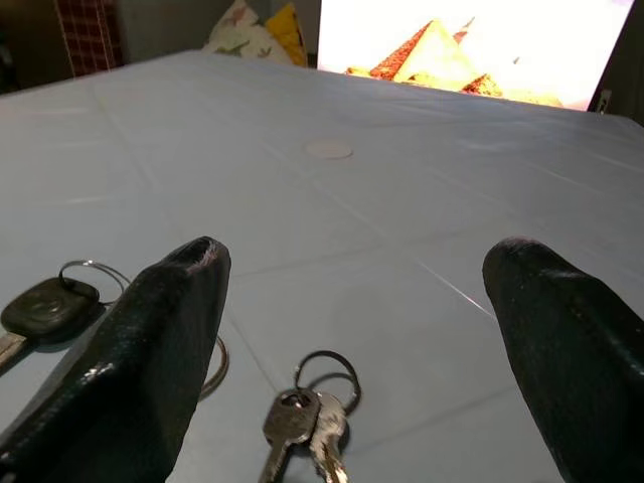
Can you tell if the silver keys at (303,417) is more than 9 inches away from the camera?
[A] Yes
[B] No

[B] No

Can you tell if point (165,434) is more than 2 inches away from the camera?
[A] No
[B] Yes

[B] Yes

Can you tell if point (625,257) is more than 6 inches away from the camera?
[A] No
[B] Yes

[B] Yes

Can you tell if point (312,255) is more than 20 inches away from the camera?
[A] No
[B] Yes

[A] No

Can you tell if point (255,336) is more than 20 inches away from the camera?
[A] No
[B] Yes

[A] No

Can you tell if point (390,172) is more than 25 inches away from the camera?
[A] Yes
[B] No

[B] No

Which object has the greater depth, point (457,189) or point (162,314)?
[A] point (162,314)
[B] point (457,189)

[B] point (457,189)

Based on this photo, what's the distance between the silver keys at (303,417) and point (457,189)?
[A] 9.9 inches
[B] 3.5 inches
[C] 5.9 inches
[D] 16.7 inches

[A] 9.9 inches

